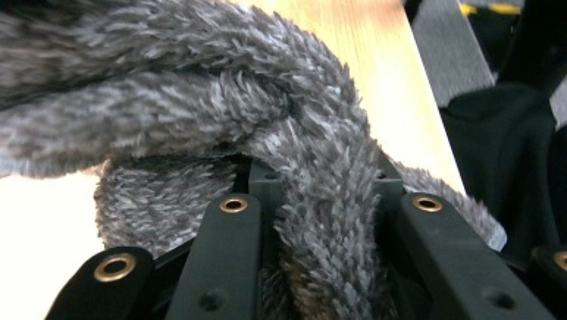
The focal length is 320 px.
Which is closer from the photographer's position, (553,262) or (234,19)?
(553,262)

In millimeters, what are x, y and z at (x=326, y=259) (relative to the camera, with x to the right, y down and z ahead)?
(10, 23, 73)

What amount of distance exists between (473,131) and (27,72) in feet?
0.840

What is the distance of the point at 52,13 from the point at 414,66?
0.152 m

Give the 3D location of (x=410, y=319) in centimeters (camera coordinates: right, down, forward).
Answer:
(2.6, 3.3, 6.4)

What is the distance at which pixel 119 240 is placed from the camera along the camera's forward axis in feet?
0.308

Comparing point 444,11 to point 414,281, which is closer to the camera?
point 414,281

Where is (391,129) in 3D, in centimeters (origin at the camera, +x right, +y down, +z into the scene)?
(4.9, -1.4, 14.4)

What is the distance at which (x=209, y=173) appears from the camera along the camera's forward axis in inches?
3.81

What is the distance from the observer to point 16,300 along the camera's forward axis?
108 millimetres

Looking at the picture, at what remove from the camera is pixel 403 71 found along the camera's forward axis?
0.531 ft

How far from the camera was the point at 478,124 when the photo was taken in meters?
0.238

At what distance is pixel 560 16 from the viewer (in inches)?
11.23

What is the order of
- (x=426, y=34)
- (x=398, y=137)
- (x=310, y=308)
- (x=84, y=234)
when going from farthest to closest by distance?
(x=426, y=34), (x=398, y=137), (x=84, y=234), (x=310, y=308)

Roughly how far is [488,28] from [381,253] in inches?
58.46

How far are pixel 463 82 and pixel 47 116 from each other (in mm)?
1246

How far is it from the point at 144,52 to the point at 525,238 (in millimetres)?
242

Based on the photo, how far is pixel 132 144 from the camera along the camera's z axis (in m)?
0.085

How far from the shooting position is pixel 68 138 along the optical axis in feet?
0.254

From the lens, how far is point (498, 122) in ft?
0.780

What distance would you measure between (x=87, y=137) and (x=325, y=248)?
64mm

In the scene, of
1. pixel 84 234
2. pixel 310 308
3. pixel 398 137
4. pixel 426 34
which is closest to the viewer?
pixel 310 308

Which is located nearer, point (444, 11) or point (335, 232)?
point (335, 232)
